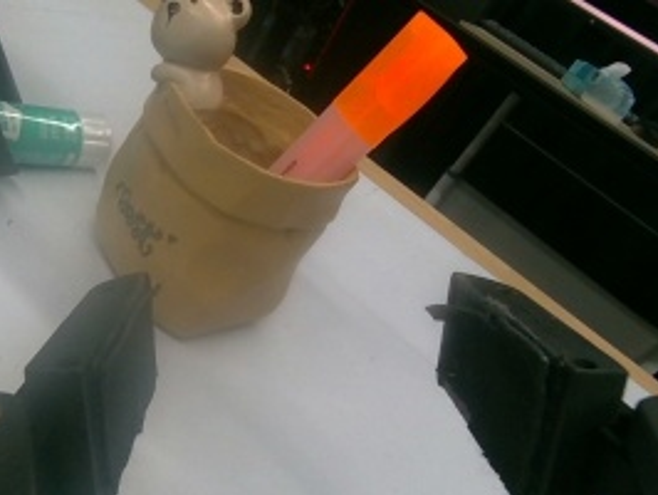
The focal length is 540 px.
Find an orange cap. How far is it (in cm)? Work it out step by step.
Pixel: (409, 70)
Opposite edges: (376, 57), (421, 102)
Apparent span = sqrt((421 - 376)**2 + (102 - 57)**2) = 64 px
Real span ~ 2.1 cm
Depth = focal length * real span / apparent span = 540 * 2.1 / 64 = 17.7 cm
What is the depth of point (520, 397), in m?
0.078
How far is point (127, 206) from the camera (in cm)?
18.9
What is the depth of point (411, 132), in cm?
160.5
